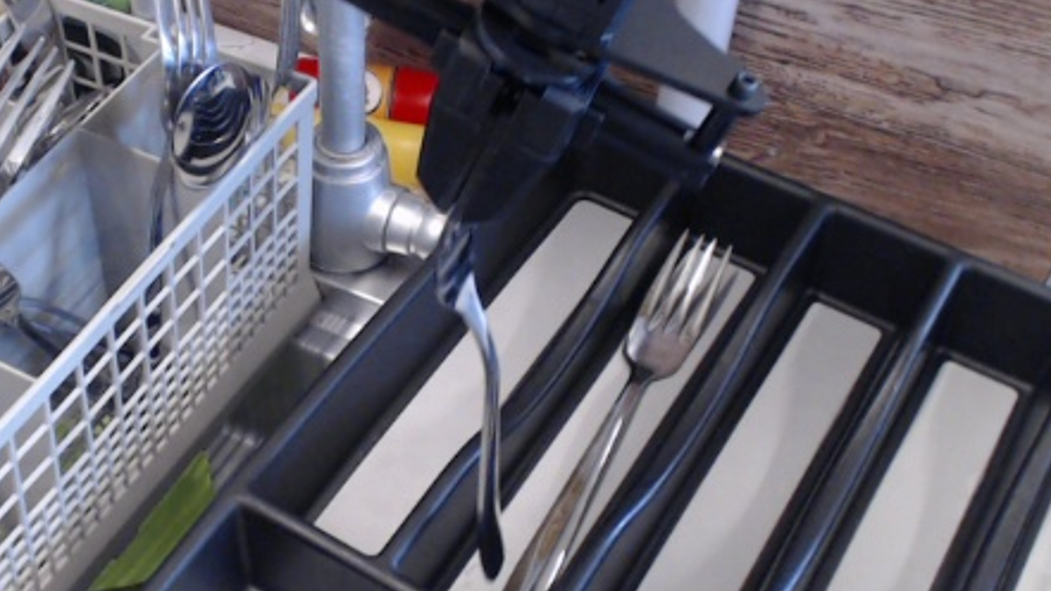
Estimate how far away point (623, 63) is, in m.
0.324
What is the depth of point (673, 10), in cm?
33.9
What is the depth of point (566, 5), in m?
0.319
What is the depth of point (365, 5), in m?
0.349
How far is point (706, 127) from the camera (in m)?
0.335
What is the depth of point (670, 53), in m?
0.328
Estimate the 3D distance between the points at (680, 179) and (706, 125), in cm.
1.5
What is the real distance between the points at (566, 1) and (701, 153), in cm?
5.1
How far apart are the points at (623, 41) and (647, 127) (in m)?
0.023
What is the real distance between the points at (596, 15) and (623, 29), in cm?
1.3
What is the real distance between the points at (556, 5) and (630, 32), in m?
0.020
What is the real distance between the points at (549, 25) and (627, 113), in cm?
3.3
